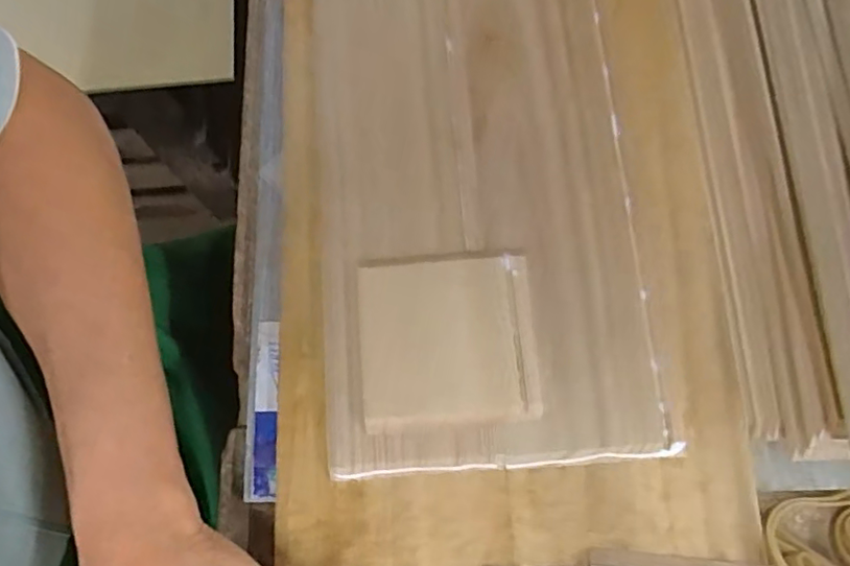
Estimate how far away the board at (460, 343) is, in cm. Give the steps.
Endpoints: (357, 343), (536, 343)
Real size ≈ 9.8 cm
Apparent size = 536 - 357 = 179 px
Focal length ≈ 620 px
Depth = focal length · real size / apparent size = 620 · 9.8 / 179 = 33.9 cm
